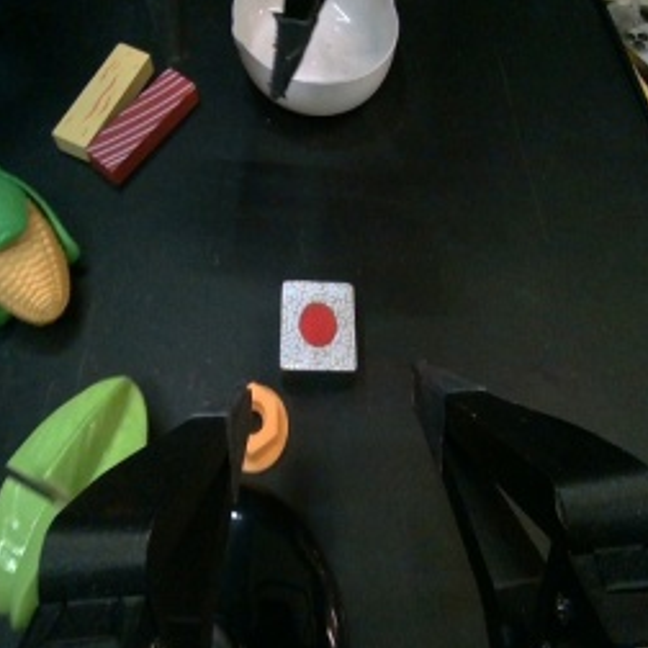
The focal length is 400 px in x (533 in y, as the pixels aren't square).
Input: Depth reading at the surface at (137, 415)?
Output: approximately 168 millimetres
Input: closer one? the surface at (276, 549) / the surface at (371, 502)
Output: the surface at (276, 549)
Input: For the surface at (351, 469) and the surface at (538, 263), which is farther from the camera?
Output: the surface at (538, 263)
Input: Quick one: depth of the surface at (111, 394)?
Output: approximately 164 millimetres
